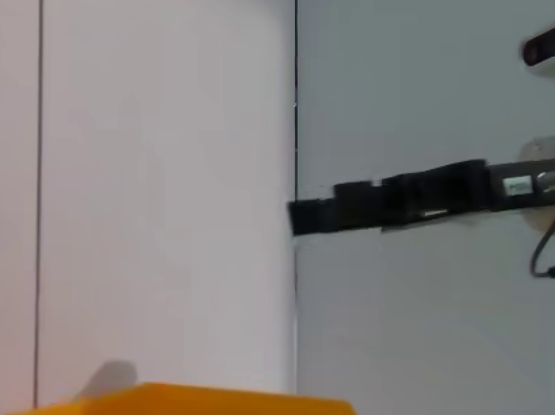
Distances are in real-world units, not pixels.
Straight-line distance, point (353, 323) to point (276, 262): 111 millimeters.
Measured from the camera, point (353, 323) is 921 millimeters away.
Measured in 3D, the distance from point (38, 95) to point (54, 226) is 95 millimeters.
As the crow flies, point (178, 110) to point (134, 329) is 202 millimeters.
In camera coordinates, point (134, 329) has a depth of 691 millimeters.
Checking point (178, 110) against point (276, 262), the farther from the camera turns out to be point (276, 262).
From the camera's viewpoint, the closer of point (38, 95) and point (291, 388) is point (38, 95).
